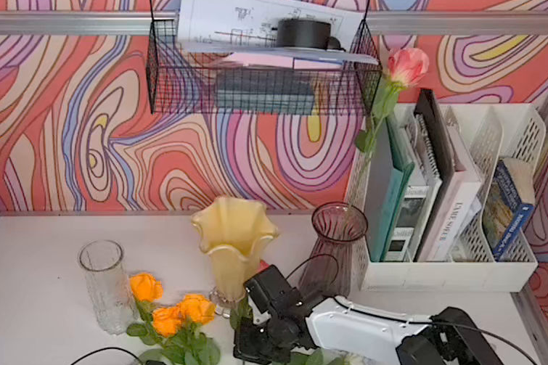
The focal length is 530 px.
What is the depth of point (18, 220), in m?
1.253
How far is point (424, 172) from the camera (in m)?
0.942
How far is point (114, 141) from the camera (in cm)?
112.4
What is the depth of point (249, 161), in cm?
117.4
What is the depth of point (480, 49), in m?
0.973
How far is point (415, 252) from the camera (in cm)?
101.9
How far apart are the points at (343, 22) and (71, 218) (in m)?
0.723
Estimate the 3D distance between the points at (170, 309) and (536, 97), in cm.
82.5
